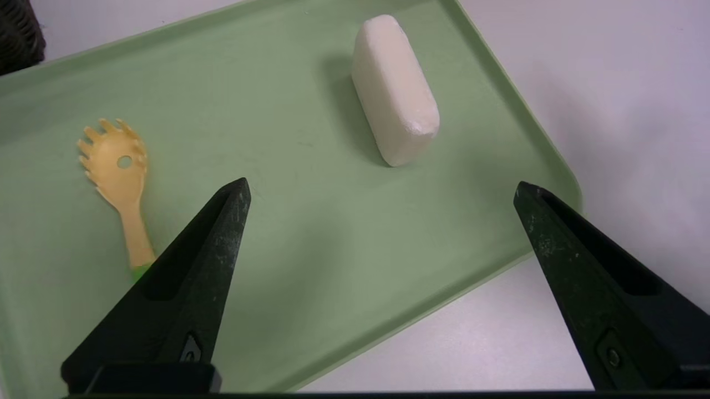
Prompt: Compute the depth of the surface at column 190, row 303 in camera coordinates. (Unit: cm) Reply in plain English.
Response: Close to 7.6 centimetres.

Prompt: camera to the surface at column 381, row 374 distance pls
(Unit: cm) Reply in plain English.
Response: Roughly 22.6 centimetres from the viewpoint.

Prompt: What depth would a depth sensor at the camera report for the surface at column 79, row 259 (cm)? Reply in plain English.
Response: 22.3 centimetres from the camera.

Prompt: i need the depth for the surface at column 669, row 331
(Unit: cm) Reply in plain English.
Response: Around 6.8 centimetres.

